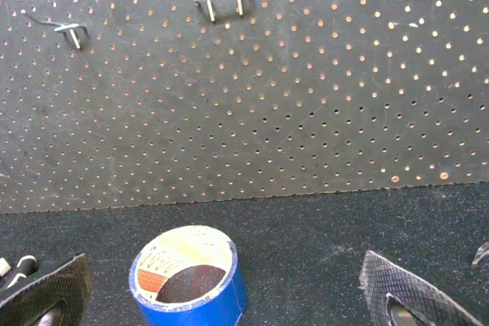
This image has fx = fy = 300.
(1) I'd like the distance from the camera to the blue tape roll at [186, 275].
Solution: ~0.291 metres.
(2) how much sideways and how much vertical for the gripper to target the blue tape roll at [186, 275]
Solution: 0.041 metres to the left, then 0.159 metres down.
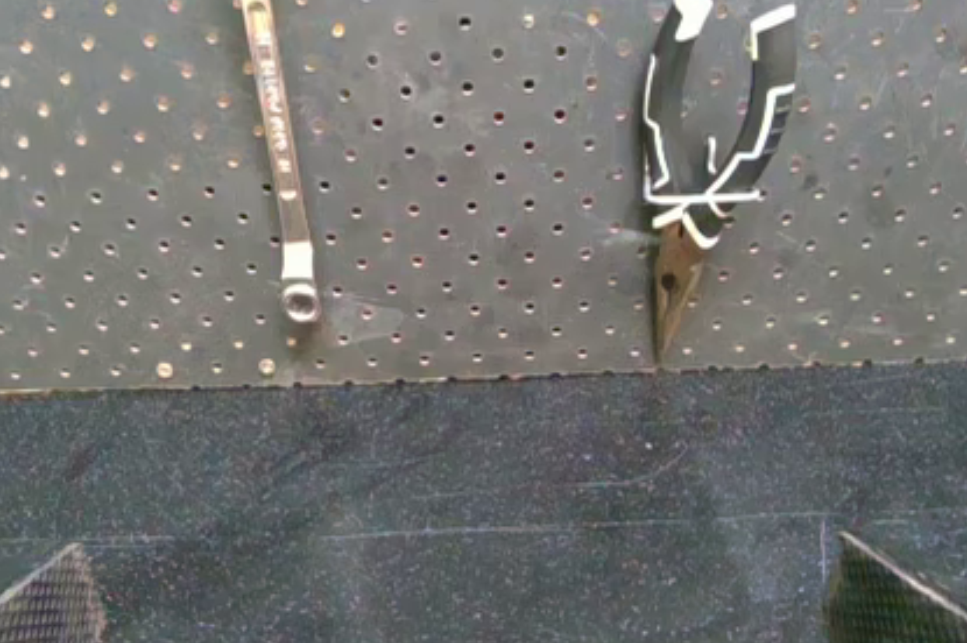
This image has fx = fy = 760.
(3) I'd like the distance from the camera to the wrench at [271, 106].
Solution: ~0.308 metres.
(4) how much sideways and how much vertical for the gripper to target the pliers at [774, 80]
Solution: 0.107 metres to the right, then 0.025 metres up.
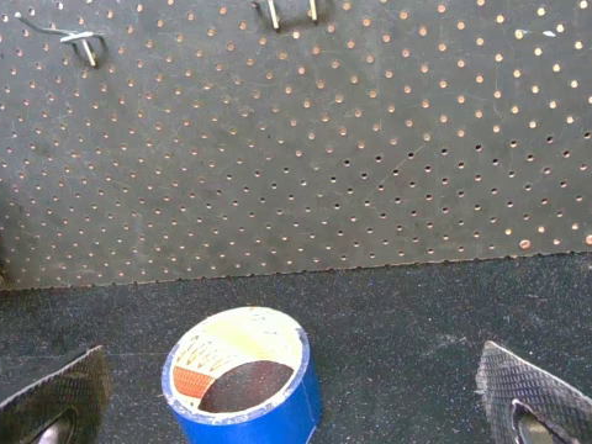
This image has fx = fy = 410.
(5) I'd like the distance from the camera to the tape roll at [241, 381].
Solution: ~0.287 metres.
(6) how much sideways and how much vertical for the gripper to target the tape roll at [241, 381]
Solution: 0.040 metres to the left, then 0.160 metres down.
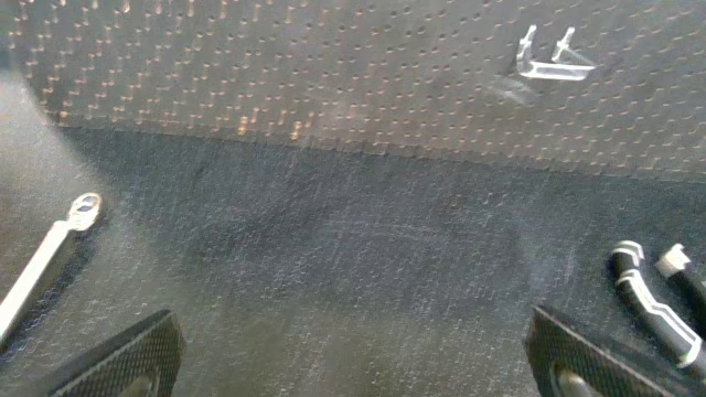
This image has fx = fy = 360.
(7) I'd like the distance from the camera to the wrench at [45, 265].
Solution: ~0.238 metres.
